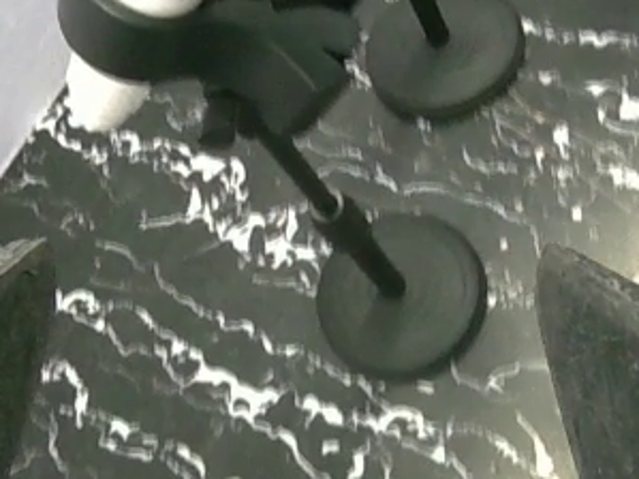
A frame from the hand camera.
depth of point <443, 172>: 571 millimeters
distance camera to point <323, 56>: 268 millimeters
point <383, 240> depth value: 563 millimeters
